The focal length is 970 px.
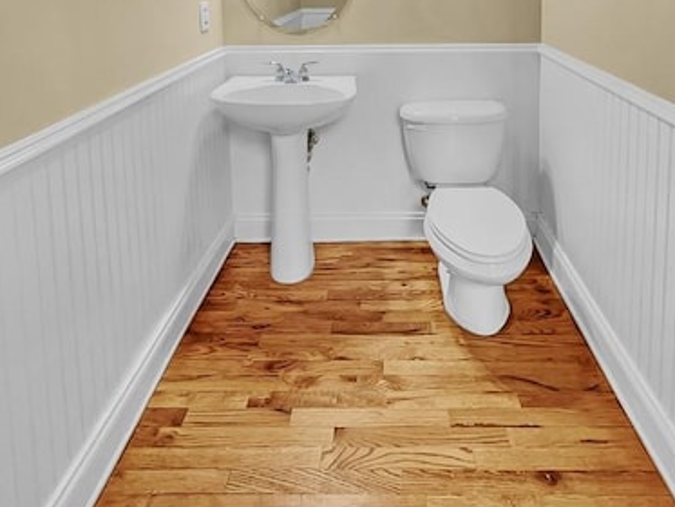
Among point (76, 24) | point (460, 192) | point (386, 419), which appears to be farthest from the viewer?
point (460, 192)

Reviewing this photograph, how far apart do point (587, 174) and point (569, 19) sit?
610mm

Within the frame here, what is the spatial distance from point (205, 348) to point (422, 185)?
142 centimetres

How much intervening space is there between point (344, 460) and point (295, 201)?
4.86 ft

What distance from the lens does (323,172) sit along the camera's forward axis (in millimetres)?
4180

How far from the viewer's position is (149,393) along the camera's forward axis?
9.00 feet

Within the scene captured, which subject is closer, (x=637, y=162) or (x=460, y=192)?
(x=637, y=162)

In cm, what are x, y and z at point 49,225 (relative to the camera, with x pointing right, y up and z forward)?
(-58, 6, 199)

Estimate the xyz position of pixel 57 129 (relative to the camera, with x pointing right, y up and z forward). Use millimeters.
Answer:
(-586, 259, 2031)

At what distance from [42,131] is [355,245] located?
2329 millimetres

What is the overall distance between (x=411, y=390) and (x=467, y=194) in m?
0.84

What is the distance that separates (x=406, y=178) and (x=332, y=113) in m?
0.82

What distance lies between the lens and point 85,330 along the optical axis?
87.5 inches

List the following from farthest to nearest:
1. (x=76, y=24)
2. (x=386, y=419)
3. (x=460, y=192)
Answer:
(x=460, y=192), (x=386, y=419), (x=76, y=24)

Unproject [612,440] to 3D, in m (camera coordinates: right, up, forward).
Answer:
(0.68, -0.46, 2.43)

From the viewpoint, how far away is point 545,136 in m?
3.88

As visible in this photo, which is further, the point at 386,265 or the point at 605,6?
the point at 386,265

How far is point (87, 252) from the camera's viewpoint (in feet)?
7.33

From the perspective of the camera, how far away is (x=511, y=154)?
408cm

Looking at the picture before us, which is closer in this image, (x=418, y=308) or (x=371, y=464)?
(x=371, y=464)

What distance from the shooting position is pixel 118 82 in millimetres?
2514

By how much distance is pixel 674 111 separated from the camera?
84.9 inches

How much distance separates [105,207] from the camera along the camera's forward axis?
2.39 m
